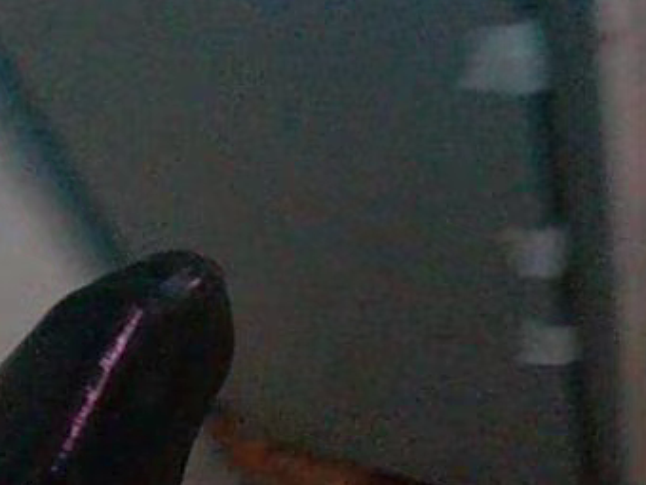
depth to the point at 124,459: 2.9 in
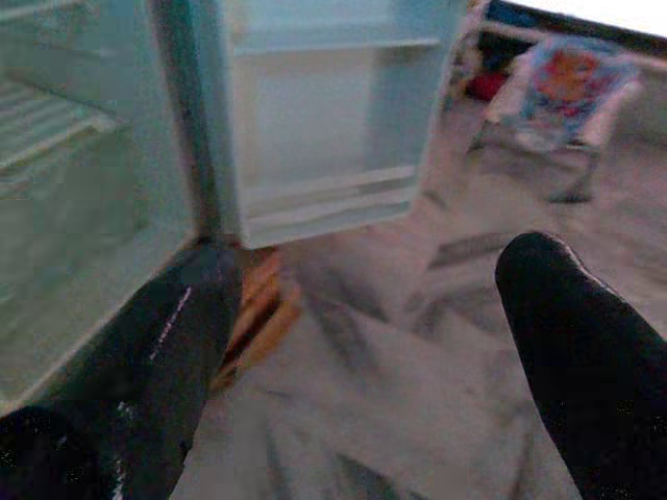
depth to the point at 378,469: 30.9 in
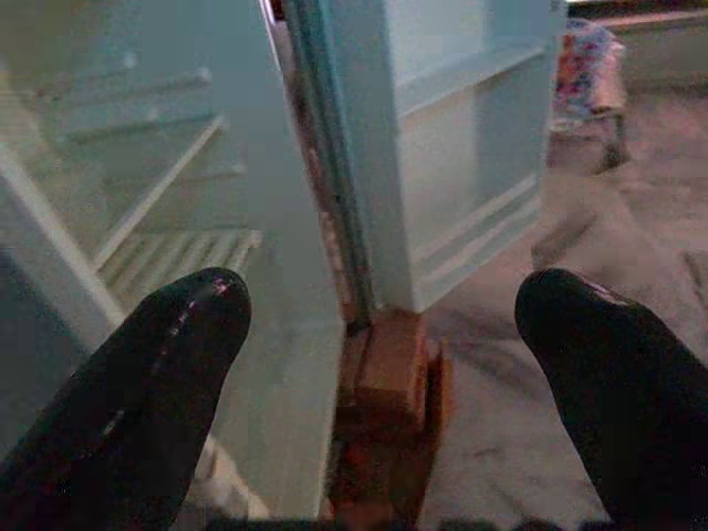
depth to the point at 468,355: 39.3 in
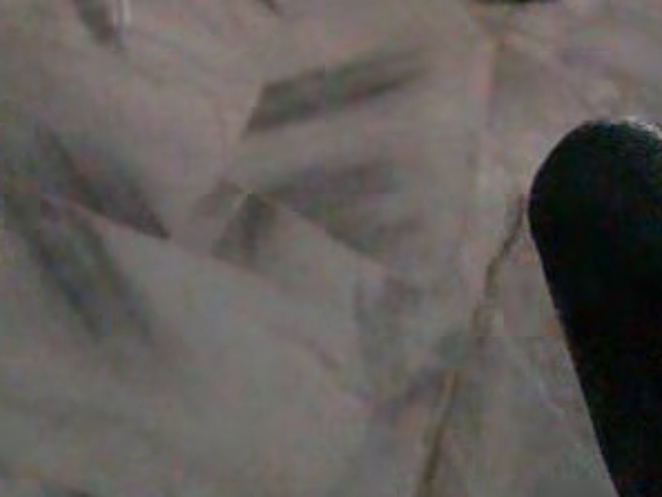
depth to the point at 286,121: 49.6 in
